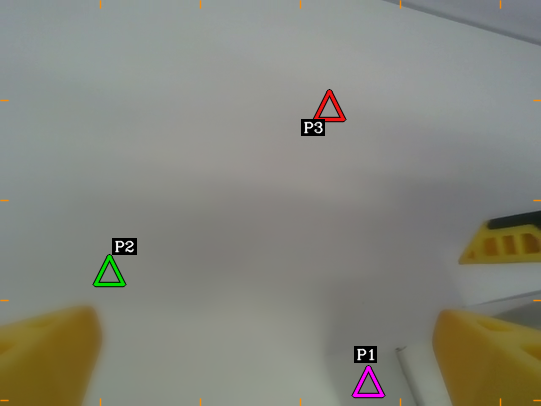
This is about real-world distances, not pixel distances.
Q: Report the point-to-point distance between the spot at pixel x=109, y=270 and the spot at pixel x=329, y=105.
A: ~27.3 centimeters
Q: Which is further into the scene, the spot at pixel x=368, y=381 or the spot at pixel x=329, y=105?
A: The spot at pixel x=329, y=105
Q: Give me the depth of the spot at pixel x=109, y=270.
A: ~24.4 centimeters
